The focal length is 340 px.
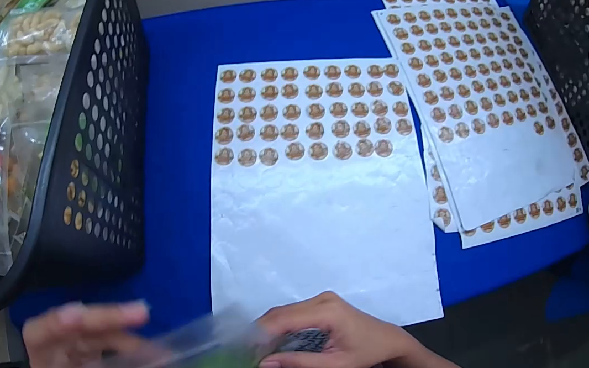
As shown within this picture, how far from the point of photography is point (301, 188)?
0.538 meters

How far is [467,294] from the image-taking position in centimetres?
48.4

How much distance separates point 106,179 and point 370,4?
24.31 inches

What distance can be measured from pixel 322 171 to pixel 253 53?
26.6cm

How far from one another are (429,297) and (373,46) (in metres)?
0.471

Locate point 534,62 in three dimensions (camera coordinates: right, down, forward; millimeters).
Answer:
(561, -251, 601)

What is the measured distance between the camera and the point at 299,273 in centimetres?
49.7

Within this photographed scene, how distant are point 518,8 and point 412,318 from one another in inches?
30.20

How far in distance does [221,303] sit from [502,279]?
1.496ft

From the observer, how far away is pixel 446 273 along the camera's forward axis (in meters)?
0.493

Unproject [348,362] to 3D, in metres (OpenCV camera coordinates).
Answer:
(0.039, 0.133, 0.223)

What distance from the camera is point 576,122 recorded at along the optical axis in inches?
19.93

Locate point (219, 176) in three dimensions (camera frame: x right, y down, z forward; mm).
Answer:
(-120, -10, 541)

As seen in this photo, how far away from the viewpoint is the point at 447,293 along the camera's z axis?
48.3cm

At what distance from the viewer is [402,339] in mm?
250

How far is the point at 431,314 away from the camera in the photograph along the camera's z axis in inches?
18.64

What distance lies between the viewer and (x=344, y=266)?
505mm
